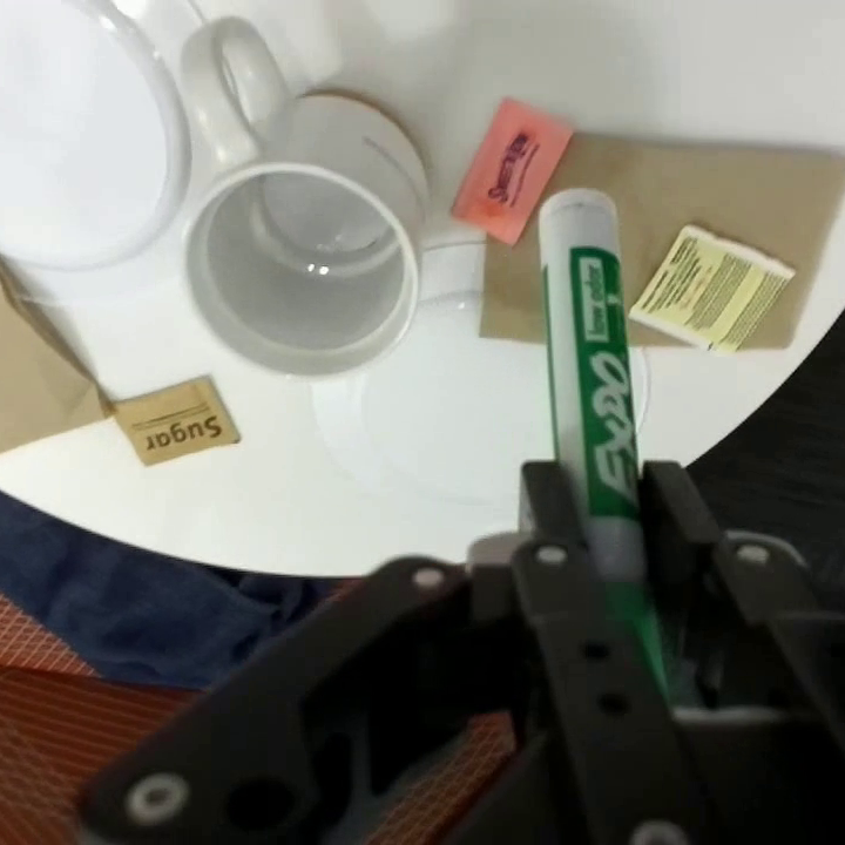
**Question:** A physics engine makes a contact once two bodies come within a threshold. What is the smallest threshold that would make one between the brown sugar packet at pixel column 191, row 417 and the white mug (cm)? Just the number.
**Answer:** 10.2

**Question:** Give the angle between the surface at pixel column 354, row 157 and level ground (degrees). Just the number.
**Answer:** 88

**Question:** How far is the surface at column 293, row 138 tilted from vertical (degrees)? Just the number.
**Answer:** 0

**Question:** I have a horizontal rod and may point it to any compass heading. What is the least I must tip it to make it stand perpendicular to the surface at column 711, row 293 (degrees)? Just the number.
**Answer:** 88

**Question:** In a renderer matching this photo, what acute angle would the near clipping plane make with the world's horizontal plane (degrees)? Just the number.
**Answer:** 36

